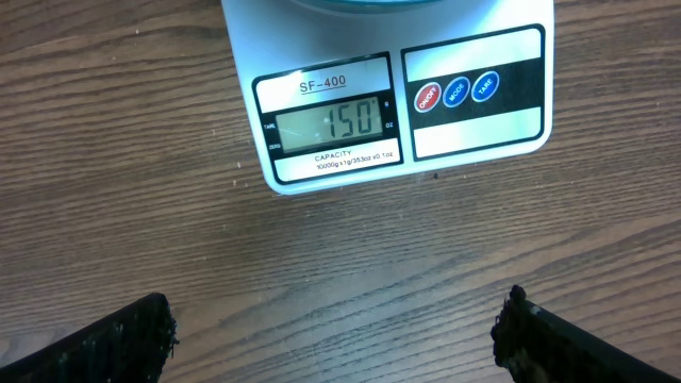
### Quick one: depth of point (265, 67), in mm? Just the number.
167

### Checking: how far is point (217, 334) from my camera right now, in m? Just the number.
0.220

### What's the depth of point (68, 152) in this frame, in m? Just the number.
0.197

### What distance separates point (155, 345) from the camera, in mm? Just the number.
88

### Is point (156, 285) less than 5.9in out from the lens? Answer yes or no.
No.

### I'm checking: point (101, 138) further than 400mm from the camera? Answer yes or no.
No.

